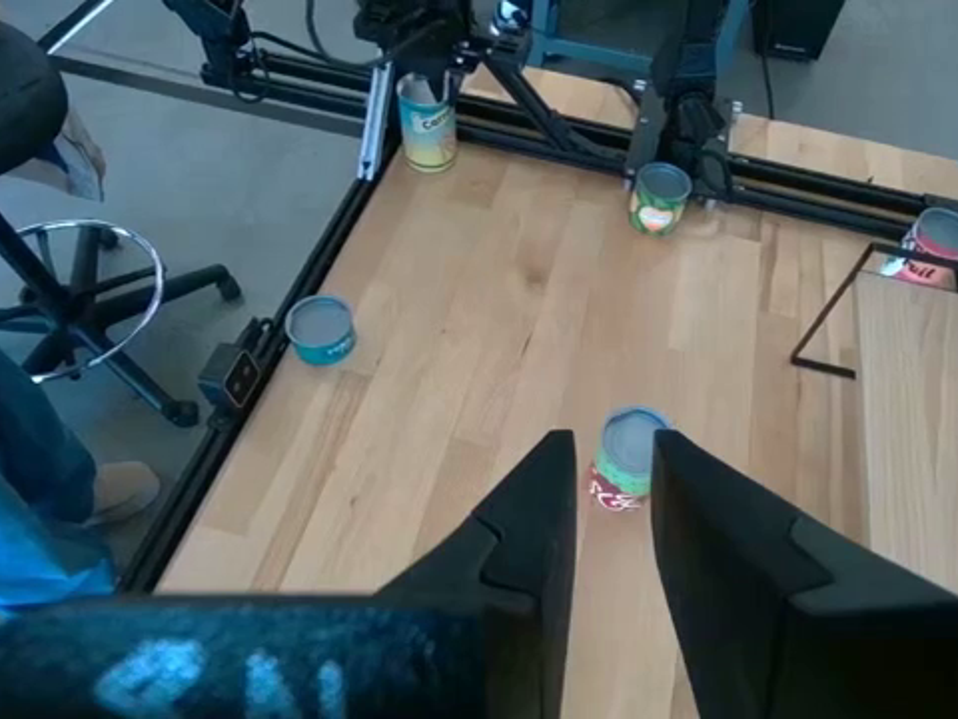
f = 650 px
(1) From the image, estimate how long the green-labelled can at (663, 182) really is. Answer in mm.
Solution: About 84 mm.
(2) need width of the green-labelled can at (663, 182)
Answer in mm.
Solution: Close to 60 mm.
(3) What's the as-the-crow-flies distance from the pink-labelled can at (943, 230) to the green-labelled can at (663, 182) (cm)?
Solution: Straight line: 32.1 cm.
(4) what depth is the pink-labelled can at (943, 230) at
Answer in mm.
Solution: Approximately 728 mm.
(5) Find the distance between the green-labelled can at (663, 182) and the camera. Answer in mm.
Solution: Somewhere near 754 mm.
